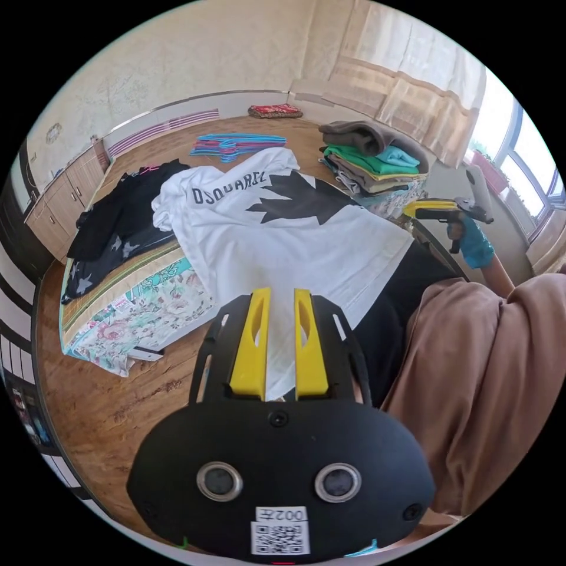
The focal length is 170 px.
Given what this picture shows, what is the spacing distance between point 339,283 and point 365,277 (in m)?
0.05

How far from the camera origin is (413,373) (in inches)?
5.25

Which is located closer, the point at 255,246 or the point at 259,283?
the point at 259,283

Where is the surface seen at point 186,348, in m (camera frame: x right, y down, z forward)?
(-0.492, 0.304, 0.705)

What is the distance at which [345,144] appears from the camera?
393 mm

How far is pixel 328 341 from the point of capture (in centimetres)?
8.0

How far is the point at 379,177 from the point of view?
1.310 ft

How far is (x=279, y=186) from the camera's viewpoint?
0.45 meters

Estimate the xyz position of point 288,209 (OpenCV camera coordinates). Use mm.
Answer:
(6, -191, 385)

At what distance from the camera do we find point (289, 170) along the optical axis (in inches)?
18.82

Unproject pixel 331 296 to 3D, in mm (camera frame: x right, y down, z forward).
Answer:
(59, 13, 214)

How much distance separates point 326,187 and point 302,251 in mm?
306

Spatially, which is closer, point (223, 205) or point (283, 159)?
point (223, 205)

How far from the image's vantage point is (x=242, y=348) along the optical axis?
0.08 m

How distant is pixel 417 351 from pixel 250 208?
430 mm

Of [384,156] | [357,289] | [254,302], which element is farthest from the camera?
[384,156]

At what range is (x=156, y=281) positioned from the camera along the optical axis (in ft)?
1.01

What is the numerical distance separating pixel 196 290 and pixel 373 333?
0.43 metres

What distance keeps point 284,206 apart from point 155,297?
39.4cm

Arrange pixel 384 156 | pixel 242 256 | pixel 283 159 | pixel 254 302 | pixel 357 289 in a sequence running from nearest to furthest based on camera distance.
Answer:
pixel 254 302 < pixel 357 289 < pixel 242 256 < pixel 384 156 < pixel 283 159

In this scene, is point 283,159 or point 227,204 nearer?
point 227,204

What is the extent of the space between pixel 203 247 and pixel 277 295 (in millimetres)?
199

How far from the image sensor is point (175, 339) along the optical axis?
2.099ft
